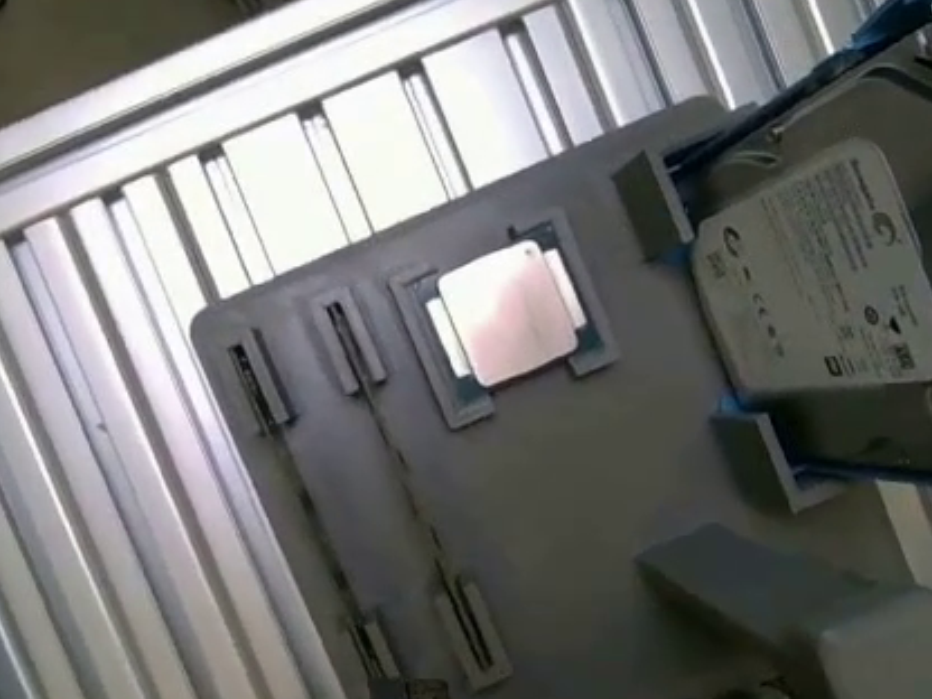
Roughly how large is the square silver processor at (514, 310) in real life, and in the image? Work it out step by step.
True size ≈ 4.9 cm
Endpoints: (442, 340), (572, 287)
Apparent size = √((572 - 442)² + (340 - 287)²) = 140 px
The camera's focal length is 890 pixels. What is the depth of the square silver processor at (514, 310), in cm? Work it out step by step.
Depth = focal length · true size / apparent size = 890 · 4.9 / 140 = 31.1 cm
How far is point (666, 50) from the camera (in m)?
0.319
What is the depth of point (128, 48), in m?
1.195
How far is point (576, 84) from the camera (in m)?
0.320
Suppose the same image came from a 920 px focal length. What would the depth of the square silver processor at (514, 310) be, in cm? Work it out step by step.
Depth = focal length · true size / apparent size = 920 · 4.9 / 140 = 32.2 cm
